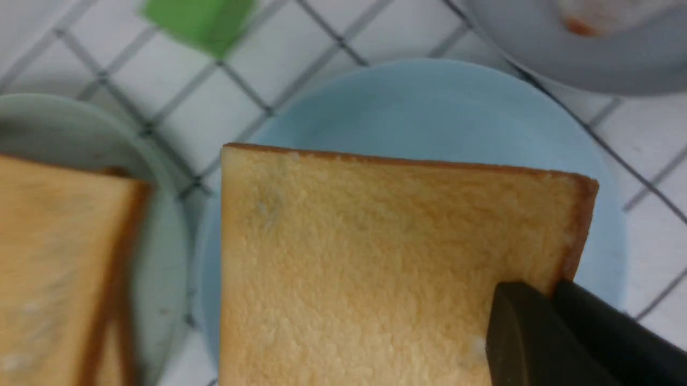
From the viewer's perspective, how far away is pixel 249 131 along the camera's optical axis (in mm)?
256

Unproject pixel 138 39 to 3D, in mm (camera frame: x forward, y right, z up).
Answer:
(269, -115, 88)

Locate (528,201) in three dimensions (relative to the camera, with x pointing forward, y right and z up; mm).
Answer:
(114, 43, -1)

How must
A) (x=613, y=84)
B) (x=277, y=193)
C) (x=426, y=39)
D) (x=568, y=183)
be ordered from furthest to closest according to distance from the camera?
1. (x=426, y=39)
2. (x=613, y=84)
3. (x=277, y=193)
4. (x=568, y=183)

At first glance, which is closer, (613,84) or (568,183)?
(568,183)

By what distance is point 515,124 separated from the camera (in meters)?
0.23

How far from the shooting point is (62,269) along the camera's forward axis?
223 millimetres

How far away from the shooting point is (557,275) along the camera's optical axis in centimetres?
11.4

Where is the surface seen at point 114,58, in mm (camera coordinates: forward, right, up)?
(270, -128, 78)

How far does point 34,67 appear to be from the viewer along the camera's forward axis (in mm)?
276

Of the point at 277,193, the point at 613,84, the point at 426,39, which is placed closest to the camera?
the point at 277,193

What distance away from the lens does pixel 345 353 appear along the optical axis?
13.5 cm

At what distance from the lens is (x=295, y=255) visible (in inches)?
5.40

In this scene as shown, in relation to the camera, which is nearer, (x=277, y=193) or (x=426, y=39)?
(x=277, y=193)

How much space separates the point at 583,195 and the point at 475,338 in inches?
1.73

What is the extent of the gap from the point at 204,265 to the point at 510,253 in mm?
169

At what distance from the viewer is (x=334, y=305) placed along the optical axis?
13.5 centimetres

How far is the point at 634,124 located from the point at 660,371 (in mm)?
185

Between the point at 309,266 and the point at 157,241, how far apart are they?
146 mm

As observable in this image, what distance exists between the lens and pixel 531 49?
231 millimetres

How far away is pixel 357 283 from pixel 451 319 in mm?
26

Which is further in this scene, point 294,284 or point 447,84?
point 447,84

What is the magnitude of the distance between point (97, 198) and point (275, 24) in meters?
0.12
